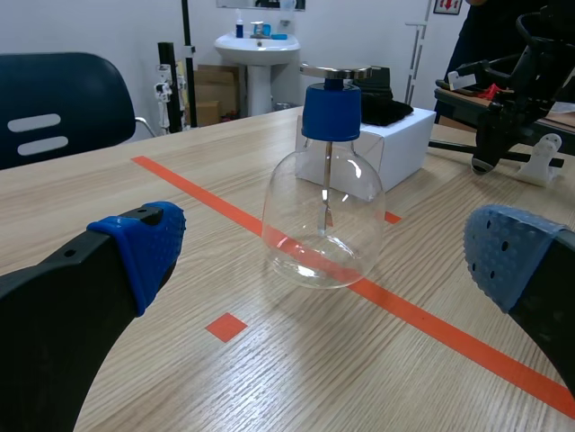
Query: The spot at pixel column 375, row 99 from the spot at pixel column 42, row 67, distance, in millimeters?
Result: Approximately 776 millimeters.
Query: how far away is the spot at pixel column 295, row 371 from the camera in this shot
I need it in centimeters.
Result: Approximately 20.7 centimeters.
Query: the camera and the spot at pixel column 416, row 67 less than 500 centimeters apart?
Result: Yes.
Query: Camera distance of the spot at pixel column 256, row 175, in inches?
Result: Approximately 17.8 inches.
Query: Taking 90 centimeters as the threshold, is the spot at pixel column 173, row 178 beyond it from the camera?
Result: No.
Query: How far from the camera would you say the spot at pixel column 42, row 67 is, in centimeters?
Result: Approximately 79.3 centimeters.
